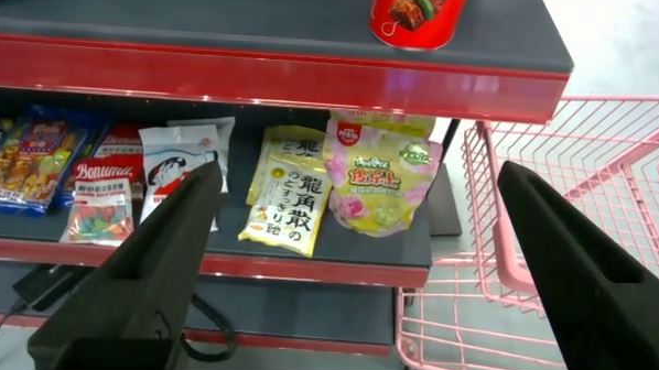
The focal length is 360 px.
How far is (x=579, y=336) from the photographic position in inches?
3.28

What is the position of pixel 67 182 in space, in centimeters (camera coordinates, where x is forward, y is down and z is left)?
(66.4, -0.5, 48.7)

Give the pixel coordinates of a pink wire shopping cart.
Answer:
[596,153]

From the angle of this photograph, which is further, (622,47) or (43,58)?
(622,47)

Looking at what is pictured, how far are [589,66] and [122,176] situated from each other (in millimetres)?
2022

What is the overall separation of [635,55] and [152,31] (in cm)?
224.4

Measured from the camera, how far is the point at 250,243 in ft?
1.987

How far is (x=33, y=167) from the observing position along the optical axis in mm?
662

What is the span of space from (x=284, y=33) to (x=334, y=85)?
0.063 meters

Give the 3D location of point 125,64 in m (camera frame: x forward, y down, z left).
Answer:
(0.339, -0.114, 0.194)

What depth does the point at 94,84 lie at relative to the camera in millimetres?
356

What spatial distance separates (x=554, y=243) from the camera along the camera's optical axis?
0.092 meters

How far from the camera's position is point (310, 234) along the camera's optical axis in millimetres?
608

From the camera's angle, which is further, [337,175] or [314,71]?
[337,175]

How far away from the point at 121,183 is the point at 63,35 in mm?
372

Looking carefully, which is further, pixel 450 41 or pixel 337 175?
pixel 337 175

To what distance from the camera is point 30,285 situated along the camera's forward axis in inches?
36.60

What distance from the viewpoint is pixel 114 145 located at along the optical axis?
712 mm
